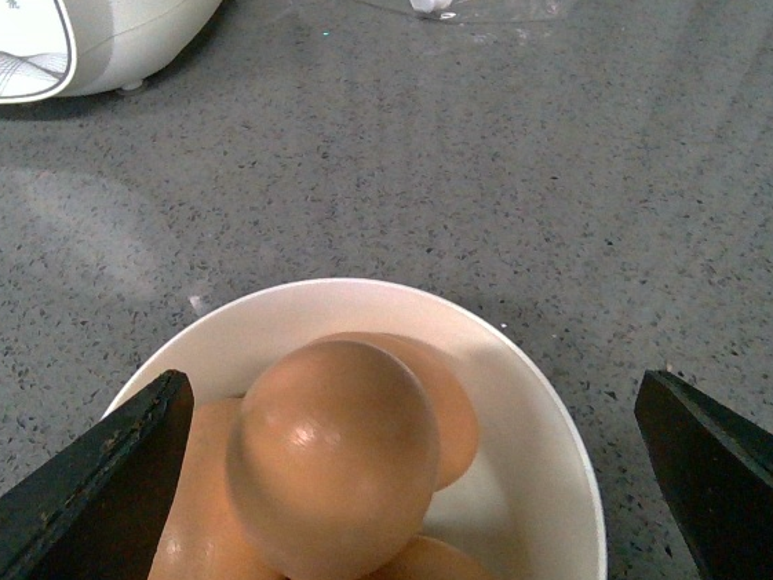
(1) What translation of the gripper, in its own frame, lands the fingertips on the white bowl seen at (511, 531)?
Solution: Move the gripper 3.2 cm to the right, 6.2 cm down and 1.3 cm forward.
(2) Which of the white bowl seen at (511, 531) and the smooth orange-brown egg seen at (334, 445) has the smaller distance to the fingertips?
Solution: Pretty sure it's the smooth orange-brown egg.
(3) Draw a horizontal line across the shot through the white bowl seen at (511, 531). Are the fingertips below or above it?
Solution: The fingertips appear above the white bowl seen at (511, 531) in the shot.
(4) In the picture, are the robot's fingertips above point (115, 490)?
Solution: Yes.
